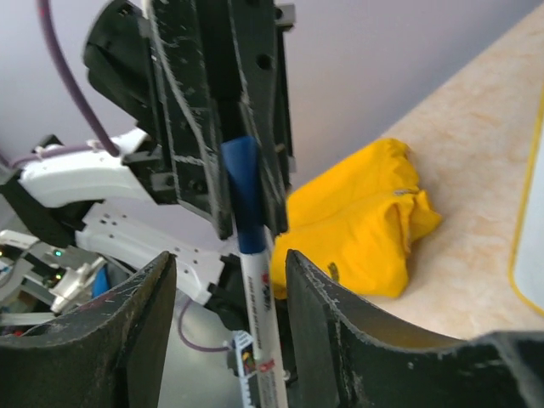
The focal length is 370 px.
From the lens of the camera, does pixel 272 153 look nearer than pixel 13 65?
Yes

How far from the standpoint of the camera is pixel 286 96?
0.651ft

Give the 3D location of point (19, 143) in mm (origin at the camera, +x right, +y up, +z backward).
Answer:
(-480, 116, -656)

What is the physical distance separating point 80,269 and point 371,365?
4.760 ft

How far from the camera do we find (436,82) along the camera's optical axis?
78.2 centimetres

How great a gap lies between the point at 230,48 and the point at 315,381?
14.6 centimetres

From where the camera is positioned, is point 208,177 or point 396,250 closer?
point 208,177

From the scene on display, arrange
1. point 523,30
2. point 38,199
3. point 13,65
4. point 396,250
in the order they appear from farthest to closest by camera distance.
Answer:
point 523,30 > point 13,65 > point 396,250 > point 38,199

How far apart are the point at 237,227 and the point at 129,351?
2.44 inches

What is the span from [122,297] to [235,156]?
5.9 centimetres

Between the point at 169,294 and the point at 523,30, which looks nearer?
the point at 169,294

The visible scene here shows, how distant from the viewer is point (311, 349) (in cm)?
9.9

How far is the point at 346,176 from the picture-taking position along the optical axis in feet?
2.158

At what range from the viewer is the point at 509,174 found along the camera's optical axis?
1.642 feet

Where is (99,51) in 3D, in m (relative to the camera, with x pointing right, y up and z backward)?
(-0.119, 0.106, -0.245)

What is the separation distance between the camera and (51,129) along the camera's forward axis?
2.152ft

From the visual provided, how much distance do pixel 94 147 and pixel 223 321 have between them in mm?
294

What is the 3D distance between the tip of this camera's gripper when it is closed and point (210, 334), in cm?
59.2

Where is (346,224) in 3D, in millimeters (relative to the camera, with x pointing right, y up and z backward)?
(109, -31, -558)

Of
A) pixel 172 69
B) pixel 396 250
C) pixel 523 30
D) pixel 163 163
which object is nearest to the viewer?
pixel 172 69

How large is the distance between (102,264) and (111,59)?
2.889 ft

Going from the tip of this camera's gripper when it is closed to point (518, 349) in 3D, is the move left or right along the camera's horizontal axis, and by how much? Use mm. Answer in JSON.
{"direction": "right", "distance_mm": 39}

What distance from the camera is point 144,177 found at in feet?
1.104

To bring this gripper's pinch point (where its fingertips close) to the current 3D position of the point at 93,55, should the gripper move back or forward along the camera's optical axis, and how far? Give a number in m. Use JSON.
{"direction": "forward", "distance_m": 0.099}

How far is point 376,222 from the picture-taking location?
49.9 centimetres

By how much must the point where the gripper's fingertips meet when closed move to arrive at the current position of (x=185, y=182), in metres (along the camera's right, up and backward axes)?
(-0.027, 0.032, -0.035)

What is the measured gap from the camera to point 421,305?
45.9 cm
